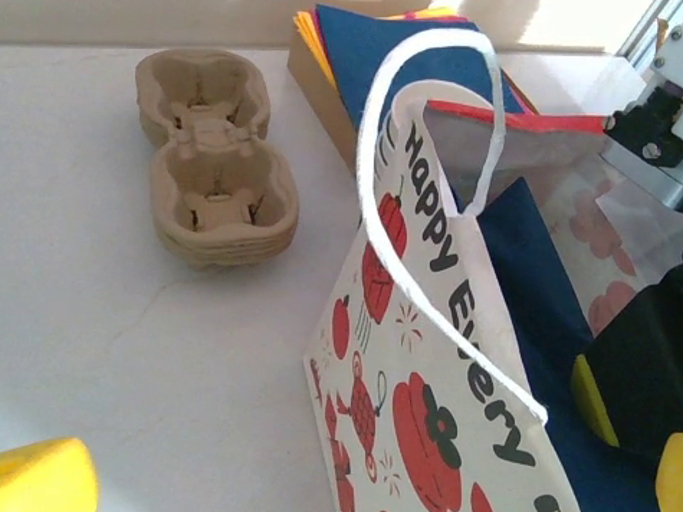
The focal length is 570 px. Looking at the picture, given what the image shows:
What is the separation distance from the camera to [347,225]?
52.2cm

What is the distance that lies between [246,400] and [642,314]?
0.292 metres

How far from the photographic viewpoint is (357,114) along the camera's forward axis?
1.709 ft

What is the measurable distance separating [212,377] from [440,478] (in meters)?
0.236

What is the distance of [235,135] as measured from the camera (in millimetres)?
464

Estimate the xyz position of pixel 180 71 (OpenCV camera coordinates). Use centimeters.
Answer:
(-14.1, -16.2, 50.0)

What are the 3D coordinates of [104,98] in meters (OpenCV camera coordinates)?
(-0.225, -0.150, 0.545)

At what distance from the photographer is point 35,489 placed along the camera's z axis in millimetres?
81

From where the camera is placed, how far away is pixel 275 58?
639mm

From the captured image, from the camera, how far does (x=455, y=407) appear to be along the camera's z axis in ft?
0.650

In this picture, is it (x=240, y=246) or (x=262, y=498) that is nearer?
(x=262, y=498)

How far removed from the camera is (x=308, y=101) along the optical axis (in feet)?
1.990

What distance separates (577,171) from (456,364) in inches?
5.97

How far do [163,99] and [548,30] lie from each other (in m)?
0.579

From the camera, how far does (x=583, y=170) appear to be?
0.943 feet

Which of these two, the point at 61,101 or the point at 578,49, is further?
the point at 578,49

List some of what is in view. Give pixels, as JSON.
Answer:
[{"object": "white cord handle", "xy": [368, 170]}]

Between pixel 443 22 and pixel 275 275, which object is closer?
pixel 275 275
